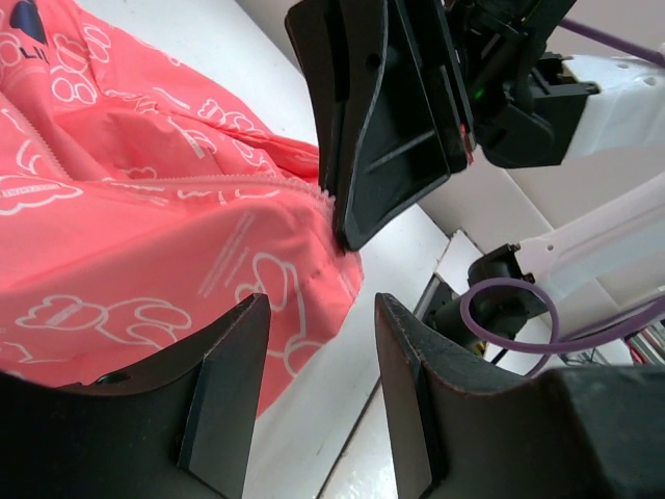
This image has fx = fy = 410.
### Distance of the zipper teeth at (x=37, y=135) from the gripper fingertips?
247 millimetres.

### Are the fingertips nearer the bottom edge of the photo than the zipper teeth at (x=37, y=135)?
Yes.

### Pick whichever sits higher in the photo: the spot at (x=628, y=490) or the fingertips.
The fingertips.

